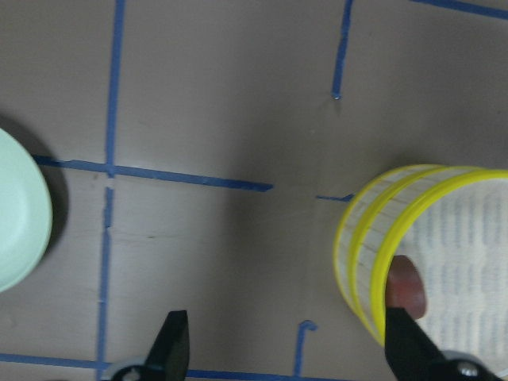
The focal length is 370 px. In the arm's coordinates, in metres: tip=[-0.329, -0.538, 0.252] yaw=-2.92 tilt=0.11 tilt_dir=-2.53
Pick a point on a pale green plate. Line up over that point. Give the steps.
Pale green plate: pixel (25, 202)
Where the gripper would land: (244, 225)
Gap right in the image ≈ -0.241 m
Gap up in the image ≈ 0.035 m
Image right, in the arm's axes = (cos(yaw), sin(yaw)) = (cos(-2.92), sin(-2.92)) = (-0.976, -0.220)
Image up, in the arm's axes = (-sin(yaw), cos(yaw)) = (0.220, -0.976)
Move = gap right · image right + gap up · image up = -0.241 · (-0.976, -0.220) + 0.035 · (0.220, -0.976) = (0.243, 0.019) m
Goal = tip + move = (-0.329, -0.538) + (0.243, 0.019) = (-0.086, -0.519) m
Distance to move = √(0.243² + 0.019²) = 0.244 m
Lined up before moving (within 0.02 m)? 0.244 ≥ 0.02, so no
